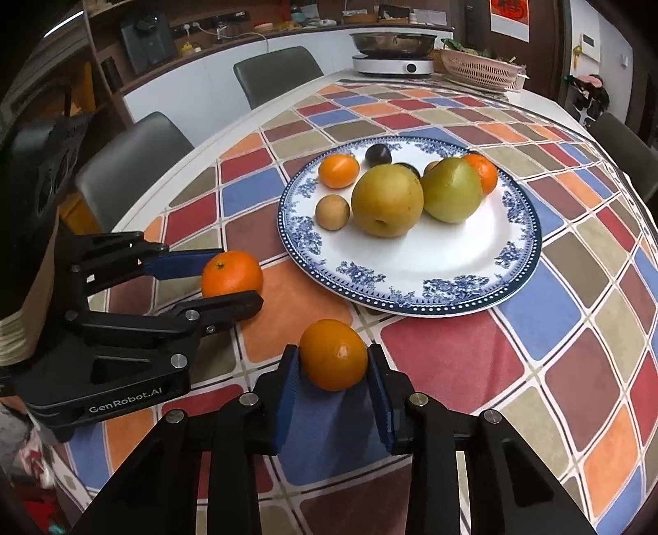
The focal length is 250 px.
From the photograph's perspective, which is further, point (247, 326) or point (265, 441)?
point (247, 326)

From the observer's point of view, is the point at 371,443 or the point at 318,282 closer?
the point at 371,443

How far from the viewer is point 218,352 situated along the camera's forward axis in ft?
0.48

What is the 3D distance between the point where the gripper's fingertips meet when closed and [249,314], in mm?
53

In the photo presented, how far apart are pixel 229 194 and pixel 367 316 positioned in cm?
20.2

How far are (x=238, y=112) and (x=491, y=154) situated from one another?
1.11 m

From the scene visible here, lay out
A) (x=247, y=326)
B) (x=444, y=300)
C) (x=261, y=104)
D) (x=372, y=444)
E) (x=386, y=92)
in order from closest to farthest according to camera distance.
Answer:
1. (x=372, y=444)
2. (x=444, y=300)
3. (x=247, y=326)
4. (x=386, y=92)
5. (x=261, y=104)

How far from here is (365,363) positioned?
0.11 meters

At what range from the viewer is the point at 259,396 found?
0.258ft

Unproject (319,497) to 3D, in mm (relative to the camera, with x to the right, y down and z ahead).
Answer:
(-7, 106, 92)

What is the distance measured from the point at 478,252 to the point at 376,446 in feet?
0.45

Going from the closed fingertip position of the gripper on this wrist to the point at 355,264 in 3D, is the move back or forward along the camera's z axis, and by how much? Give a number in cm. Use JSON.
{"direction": "forward", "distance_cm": 2.8}

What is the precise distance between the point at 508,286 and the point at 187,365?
170 mm

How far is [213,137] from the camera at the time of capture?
1.270 feet

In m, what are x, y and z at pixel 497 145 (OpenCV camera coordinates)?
(0.219, -0.184, 0.248)

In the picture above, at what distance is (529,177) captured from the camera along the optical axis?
0.674 ft

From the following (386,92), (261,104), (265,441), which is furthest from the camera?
(261,104)

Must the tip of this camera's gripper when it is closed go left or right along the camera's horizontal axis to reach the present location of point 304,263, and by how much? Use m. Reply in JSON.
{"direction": "left", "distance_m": 0.019}

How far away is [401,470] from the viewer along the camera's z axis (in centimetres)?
9.5

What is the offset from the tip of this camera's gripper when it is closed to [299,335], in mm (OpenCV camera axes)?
(-21, -6, 16)

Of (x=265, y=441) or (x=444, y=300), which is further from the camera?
(x=444, y=300)

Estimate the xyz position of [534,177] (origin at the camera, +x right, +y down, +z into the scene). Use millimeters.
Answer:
(234, -122, 205)

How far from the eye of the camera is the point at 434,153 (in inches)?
8.85

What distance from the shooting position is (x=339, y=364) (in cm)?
10.4

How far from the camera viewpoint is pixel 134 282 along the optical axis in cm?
19.7

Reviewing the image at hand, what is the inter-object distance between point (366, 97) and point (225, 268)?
45.8 centimetres

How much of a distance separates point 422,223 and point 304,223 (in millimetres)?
88
